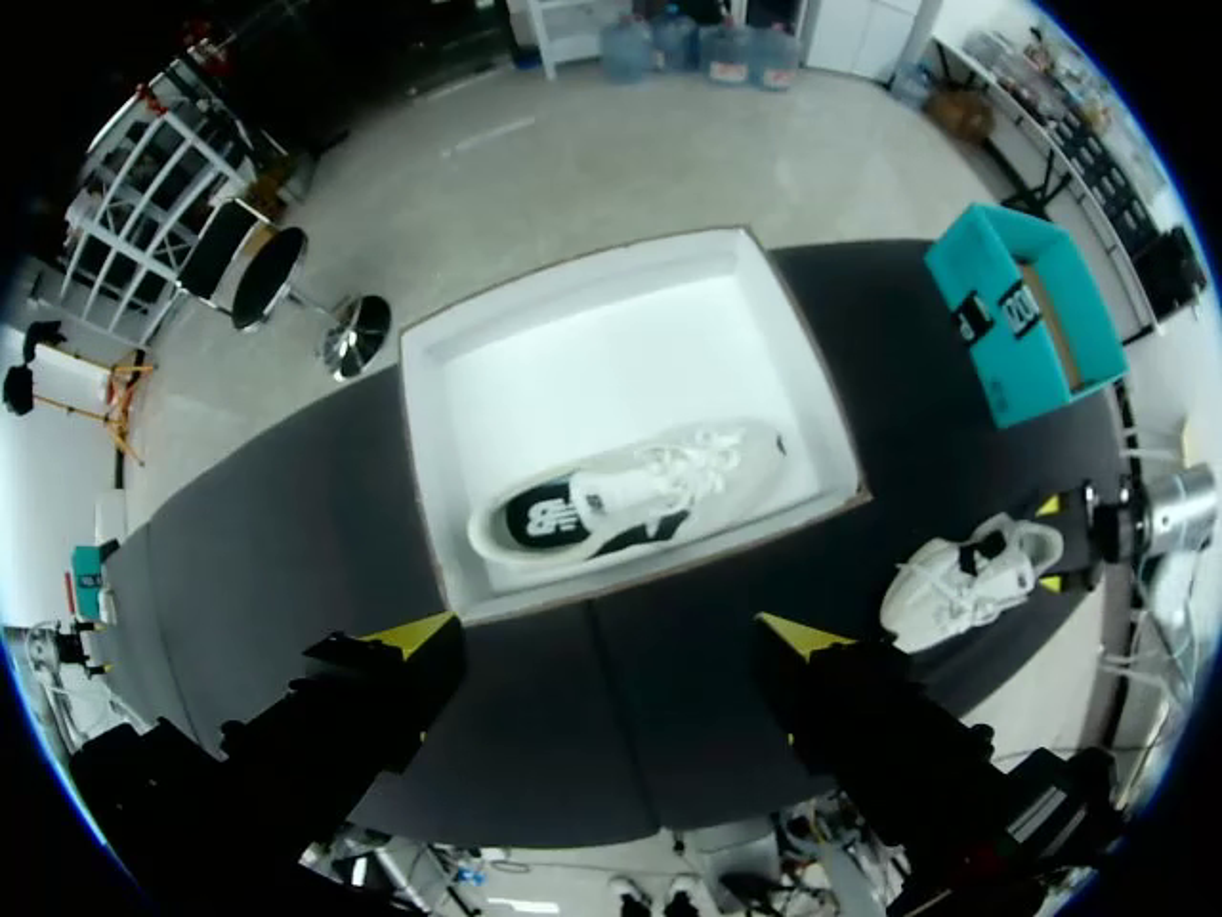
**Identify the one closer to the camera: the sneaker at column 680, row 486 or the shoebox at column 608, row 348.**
sneaker

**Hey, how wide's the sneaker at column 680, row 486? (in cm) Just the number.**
8.7

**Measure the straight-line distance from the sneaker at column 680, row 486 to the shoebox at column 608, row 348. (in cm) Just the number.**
19.1

